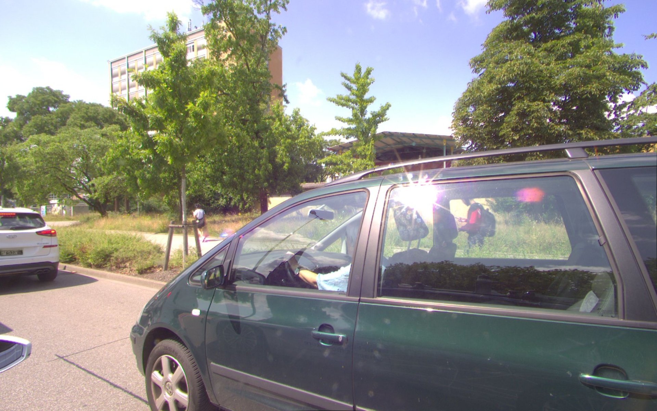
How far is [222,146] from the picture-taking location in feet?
28.1

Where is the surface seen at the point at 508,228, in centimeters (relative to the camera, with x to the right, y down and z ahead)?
(74, 7, 138)

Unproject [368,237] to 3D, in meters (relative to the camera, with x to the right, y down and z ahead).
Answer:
(0.23, 0.14, 1.96)

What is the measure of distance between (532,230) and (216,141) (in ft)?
27.0

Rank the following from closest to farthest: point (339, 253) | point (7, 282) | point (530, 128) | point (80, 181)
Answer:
point (339, 253), point (7, 282), point (530, 128), point (80, 181)

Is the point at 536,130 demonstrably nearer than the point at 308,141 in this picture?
Yes

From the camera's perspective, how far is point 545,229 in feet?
4.60

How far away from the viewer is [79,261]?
9783mm

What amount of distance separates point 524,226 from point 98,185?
102ft

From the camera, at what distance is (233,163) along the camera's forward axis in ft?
62.6

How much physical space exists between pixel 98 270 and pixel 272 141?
15030mm

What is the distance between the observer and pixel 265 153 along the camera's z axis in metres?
18.8

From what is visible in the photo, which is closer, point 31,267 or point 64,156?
point 31,267

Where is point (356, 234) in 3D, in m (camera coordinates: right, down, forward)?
(0.17, 0.13, 2.01)

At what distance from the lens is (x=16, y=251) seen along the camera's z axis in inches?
265

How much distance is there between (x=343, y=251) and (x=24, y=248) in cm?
721

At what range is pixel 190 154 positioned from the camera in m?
8.01

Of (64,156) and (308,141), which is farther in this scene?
(64,156)

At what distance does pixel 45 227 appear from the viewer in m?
7.23

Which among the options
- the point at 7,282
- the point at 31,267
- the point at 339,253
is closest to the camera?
the point at 339,253

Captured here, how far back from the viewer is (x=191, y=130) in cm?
750

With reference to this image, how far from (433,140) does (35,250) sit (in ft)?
130

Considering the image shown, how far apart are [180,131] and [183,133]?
302mm
